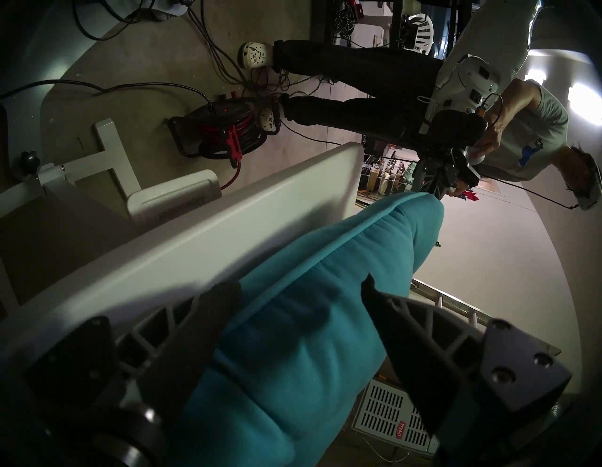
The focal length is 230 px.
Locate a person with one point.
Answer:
(520, 130)

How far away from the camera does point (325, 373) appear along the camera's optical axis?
113 mm

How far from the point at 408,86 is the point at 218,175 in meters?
0.946

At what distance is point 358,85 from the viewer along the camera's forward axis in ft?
3.271

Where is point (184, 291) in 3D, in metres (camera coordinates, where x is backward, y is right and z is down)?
(-0.111, -0.057, 0.032)

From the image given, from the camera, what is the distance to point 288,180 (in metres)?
0.182

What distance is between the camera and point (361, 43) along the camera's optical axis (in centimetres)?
227.4

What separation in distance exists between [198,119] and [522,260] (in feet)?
10.956

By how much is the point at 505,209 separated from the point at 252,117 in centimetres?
391.1

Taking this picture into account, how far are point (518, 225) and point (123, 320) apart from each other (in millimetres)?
4077

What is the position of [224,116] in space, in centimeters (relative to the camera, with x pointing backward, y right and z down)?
(-79.6, -26.3, -40.2)

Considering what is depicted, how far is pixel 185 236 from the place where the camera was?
0.349 feet

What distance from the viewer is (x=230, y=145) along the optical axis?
747mm

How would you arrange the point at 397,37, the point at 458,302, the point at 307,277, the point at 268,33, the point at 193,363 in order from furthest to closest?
the point at 458,302 → the point at 397,37 → the point at 268,33 → the point at 307,277 → the point at 193,363

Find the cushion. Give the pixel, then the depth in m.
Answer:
[293, 357], 0.107 m

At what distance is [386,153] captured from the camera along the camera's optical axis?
12.169 feet

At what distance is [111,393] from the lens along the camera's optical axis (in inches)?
1.79

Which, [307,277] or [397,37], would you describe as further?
[397,37]

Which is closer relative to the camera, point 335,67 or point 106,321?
point 106,321
